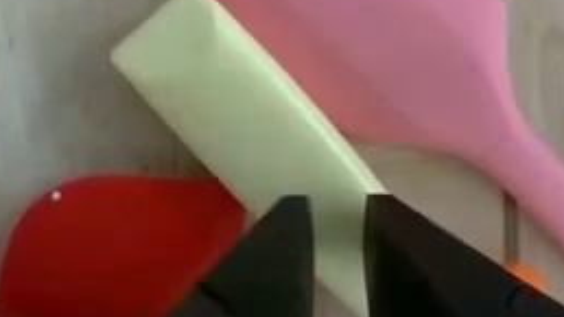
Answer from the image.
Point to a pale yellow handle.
(243, 97)
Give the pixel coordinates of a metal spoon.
I don't see the metal spoon anywhere in the frame.
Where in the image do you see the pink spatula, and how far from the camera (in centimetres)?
(353, 7), 11.0 centimeters
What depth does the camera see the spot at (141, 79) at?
Depth: 10.2 centimeters.
